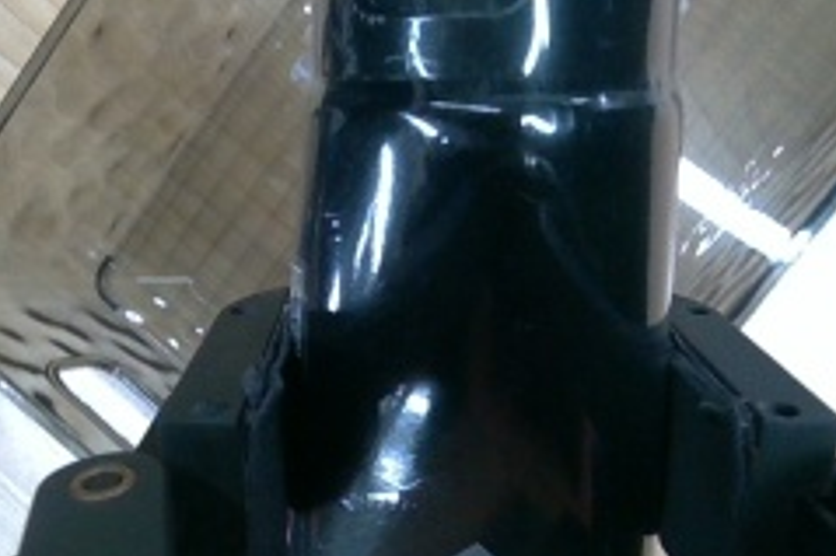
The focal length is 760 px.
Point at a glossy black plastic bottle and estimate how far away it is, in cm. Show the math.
Pixel: (477, 365)
Opposite edges: (295, 295), (662, 313)
Apparent span = sqrt((662 - 295)**2 + (313 - 295)**2) = 367 px
Actual span ~ 3.9 cm
Distance from the camera = focal length * actual span / apparent span = 760 * 3.9 / 367 = 8.1 cm
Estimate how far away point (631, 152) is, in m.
0.073
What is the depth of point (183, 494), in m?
0.071
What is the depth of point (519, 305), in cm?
7.4
